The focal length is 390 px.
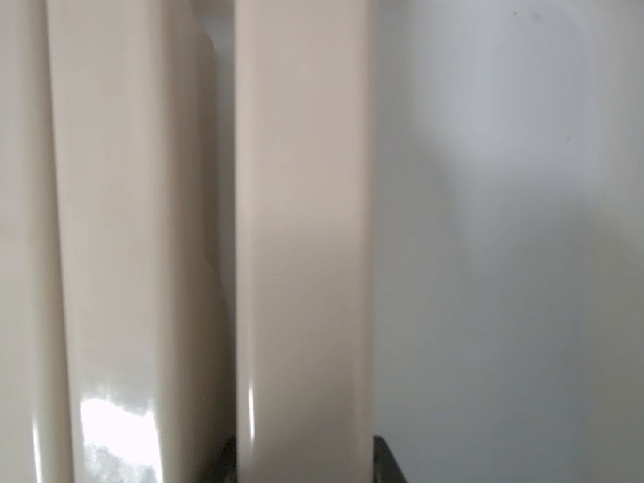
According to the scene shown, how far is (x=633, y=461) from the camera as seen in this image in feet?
0.31

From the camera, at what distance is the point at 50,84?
7.8cm

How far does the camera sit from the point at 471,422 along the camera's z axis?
100 millimetres

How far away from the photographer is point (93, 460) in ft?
0.26

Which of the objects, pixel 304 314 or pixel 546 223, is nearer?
pixel 304 314

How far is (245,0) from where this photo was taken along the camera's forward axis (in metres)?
0.07

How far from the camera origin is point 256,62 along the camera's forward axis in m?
0.07

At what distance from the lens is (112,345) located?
77 mm

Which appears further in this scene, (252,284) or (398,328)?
(398,328)

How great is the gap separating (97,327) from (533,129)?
109mm

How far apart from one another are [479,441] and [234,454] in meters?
0.06

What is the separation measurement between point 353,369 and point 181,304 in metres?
0.04

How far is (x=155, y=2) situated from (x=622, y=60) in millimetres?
106

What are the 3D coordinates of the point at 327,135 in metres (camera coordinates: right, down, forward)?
(0.001, -0.018, 0.070)

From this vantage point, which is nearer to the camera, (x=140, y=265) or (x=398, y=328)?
(x=140, y=265)

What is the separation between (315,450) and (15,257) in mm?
71

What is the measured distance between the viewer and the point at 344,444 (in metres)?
0.07

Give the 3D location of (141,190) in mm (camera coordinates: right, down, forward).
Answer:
(-35, -9, 74)

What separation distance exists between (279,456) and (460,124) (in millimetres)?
83

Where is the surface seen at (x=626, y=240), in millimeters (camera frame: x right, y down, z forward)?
(73, 0, 94)

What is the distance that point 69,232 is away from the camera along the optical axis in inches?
3.04
